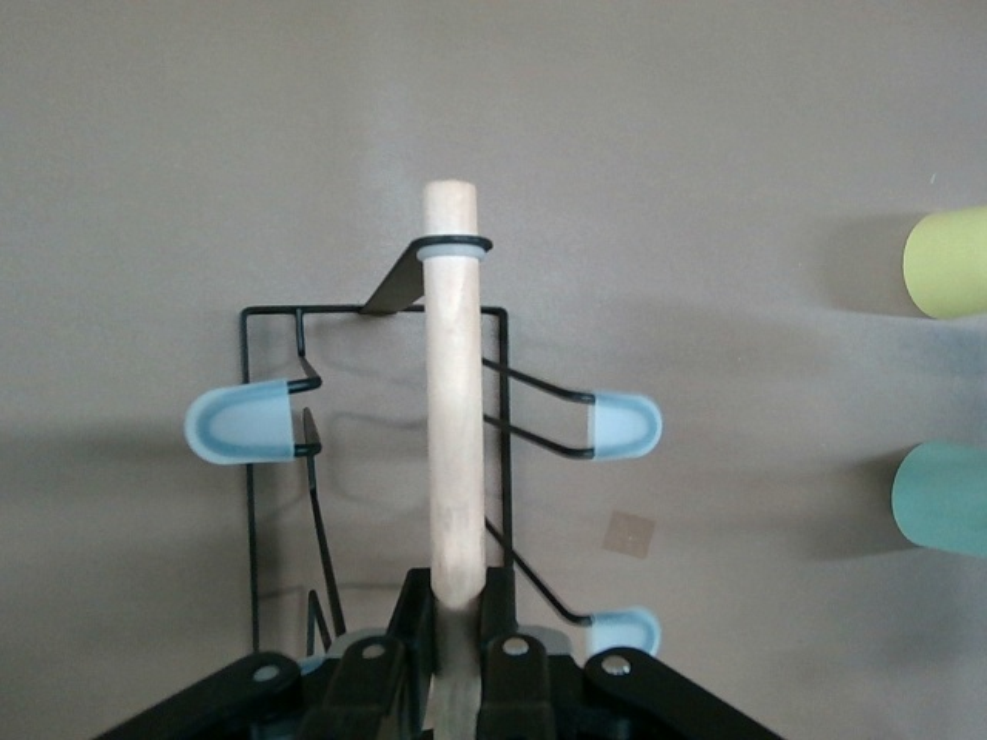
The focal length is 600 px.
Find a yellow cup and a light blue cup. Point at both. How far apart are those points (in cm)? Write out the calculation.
Yellow cup: pixel (947, 242), depth ≈ 39.3 cm
Light blue cup: pixel (941, 481), depth ≈ 38.8 cm
Difference in the image plane ≈ 15.8 cm
Depth difference = 39.3 − 38.8 = 0.5 cm
Total distance = √(difference in the image plane² + depth difference²) = √(15.8² + 0.5²) = 15.8 cm
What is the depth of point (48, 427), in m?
0.27
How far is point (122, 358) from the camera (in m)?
0.28
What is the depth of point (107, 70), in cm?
27.8
